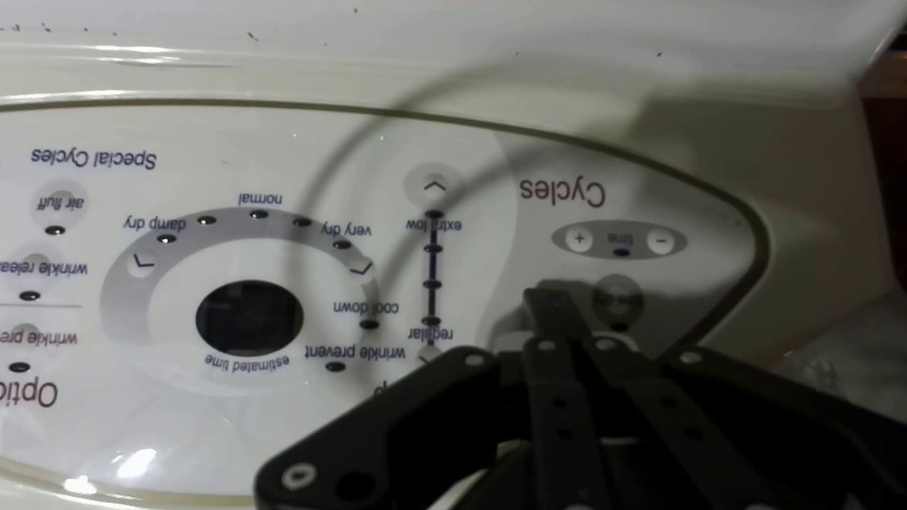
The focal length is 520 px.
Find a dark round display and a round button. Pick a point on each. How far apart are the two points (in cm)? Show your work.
Dark round display: pixel (250, 312), depth ≈ 17.2 cm
Round button: pixel (577, 238), depth ≈ 18.4 cm
Difference in the image plane ≈ 11.4 cm
Depth difference = 18.4 − 17.2 = 1.2 cm
Total distance = √(difference in the image plane² + depth difference²) = √(11.4² + 1.2²) = 11.5 cm
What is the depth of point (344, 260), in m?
0.18
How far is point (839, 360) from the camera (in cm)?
18.0
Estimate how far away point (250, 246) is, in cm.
17.6
